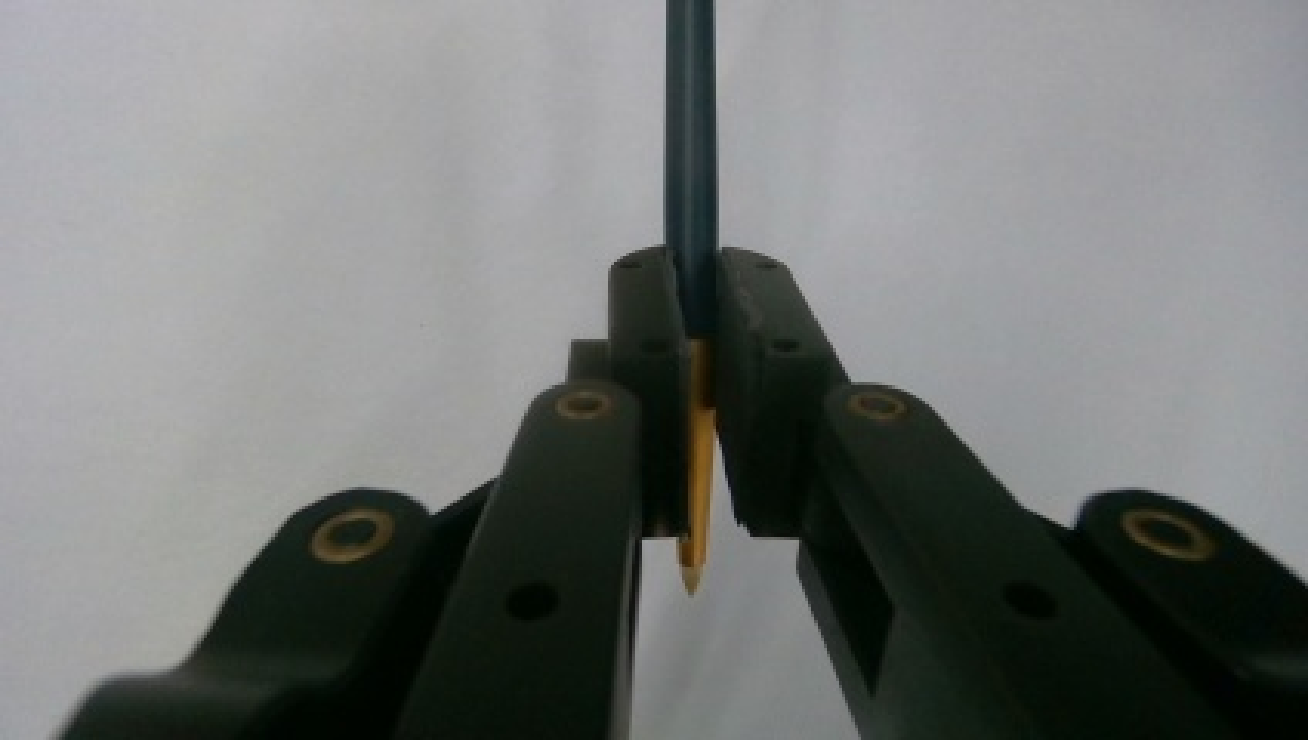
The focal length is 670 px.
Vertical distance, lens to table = 16.8 centimetres.
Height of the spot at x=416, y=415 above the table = 0.0 centimetres.
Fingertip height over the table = 6.2 centimetres.
